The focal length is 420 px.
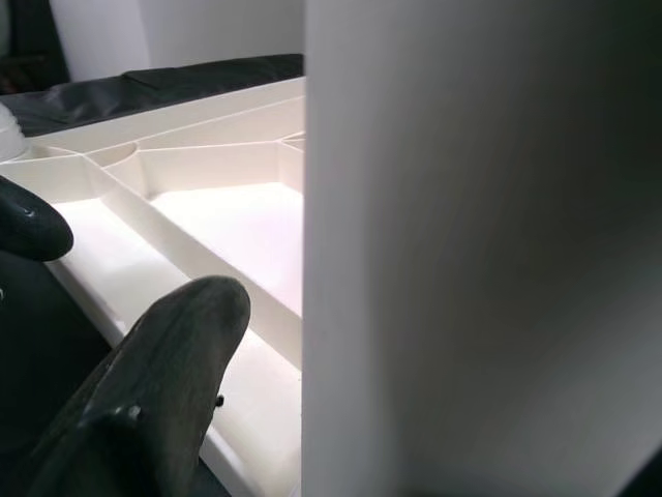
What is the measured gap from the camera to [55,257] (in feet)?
0.429

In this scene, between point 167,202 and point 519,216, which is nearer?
point 519,216

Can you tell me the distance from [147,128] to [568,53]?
318mm

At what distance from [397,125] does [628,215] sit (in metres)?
0.031

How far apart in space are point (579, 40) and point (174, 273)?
17.2cm

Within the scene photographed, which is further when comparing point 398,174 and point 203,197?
point 203,197

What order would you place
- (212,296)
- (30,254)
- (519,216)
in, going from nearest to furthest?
(519,216) → (212,296) → (30,254)

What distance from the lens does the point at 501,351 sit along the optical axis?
0.174ft

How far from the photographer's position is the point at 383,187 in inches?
2.55

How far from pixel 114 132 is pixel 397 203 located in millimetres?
292

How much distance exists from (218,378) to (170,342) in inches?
0.67

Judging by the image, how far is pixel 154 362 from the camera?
63mm

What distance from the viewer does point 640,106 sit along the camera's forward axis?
0.040 m

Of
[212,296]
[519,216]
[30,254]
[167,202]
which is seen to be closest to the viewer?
[519,216]

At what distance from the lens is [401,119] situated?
6.0 cm

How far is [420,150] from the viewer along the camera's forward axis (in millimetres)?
49

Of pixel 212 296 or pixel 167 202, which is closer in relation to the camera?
pixel 212 296

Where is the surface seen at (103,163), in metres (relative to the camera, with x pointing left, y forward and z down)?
(0.140, 0.259, -0.049)

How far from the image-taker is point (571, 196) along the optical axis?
1.75 inches

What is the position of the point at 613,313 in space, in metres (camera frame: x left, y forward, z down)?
(-0.033, 0.049, 0.008)

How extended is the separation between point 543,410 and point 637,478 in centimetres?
1.6

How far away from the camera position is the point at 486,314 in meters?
0.052

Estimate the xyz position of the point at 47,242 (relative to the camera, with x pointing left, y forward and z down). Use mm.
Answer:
(86, 127, 0)
